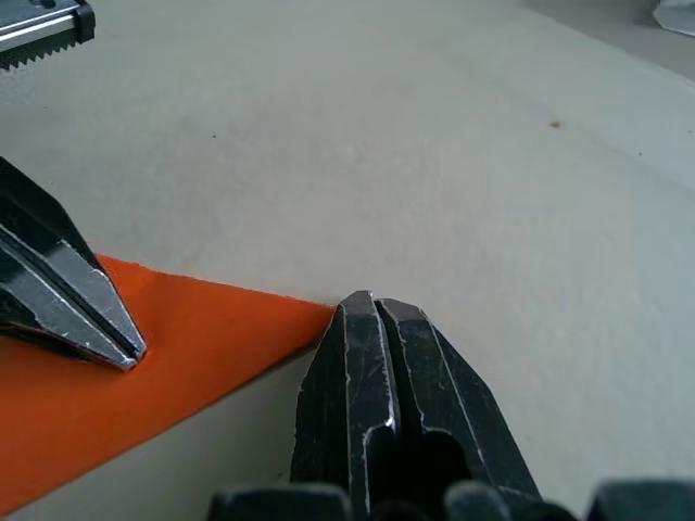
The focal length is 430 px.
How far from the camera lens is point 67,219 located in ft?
0.335

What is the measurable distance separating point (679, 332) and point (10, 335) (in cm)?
16.7

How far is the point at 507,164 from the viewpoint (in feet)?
0.470

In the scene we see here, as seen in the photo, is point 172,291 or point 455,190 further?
point 455,190

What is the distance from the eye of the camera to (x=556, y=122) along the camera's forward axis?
0.153 m

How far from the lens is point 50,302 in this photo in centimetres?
9.0

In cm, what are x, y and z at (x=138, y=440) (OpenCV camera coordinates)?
(-4.5, 3.9, 9.0)

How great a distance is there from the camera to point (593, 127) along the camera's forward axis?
0.150 metres

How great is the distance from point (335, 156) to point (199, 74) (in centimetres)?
7.9

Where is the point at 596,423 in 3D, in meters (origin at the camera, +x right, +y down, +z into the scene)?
(0.056, 0.037, 0.094)

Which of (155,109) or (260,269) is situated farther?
(155,109)

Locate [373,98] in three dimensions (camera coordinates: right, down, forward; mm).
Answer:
(10, -62, 166)

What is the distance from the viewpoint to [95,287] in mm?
96

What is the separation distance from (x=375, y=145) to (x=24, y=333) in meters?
0.116

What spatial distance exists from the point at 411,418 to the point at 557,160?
0.387 feet

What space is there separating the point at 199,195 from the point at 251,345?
6.0 cm

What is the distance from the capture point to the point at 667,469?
0.288ft

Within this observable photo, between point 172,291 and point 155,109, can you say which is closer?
point 172,291

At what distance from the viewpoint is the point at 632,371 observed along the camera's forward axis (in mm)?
100

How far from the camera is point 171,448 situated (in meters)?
0.089

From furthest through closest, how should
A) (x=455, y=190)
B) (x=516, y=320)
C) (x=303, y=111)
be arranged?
(x=303, y=111) > (x=455, y=190) > (x=516, y=320)

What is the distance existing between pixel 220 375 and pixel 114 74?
0.153 m

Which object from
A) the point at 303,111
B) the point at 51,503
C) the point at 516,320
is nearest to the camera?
the point at 51,503
